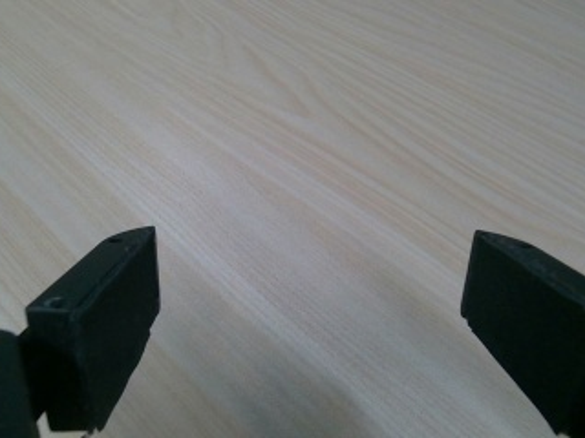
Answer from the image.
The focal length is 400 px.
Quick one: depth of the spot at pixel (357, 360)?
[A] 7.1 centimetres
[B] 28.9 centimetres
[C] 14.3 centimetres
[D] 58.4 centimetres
[C]
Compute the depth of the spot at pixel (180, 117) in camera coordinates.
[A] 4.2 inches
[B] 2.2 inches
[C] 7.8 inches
[C]
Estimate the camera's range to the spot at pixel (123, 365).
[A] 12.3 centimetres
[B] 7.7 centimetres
[B]
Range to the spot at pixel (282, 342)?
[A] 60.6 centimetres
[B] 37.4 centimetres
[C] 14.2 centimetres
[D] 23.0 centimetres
[C]
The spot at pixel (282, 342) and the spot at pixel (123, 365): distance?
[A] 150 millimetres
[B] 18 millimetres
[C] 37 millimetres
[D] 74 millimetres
[D]
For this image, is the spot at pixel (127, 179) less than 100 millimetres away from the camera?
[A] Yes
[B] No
[B]
